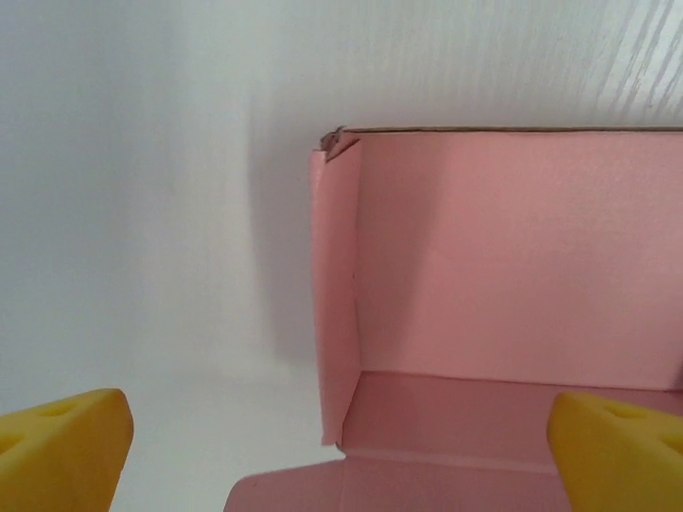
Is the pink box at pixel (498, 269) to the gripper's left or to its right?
Right.
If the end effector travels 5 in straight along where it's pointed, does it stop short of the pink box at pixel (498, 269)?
No.
